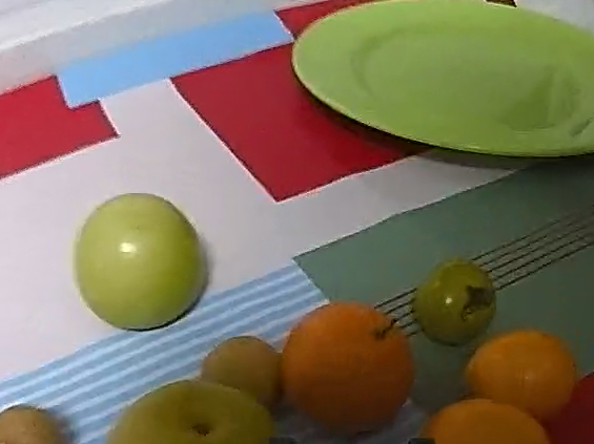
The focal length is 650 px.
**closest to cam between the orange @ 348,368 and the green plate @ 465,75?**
the orange

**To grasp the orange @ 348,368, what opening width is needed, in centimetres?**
3.9 centimetres

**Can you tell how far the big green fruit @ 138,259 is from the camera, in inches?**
8.3 inches

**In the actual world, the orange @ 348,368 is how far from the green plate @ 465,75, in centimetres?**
26.5 centimetres

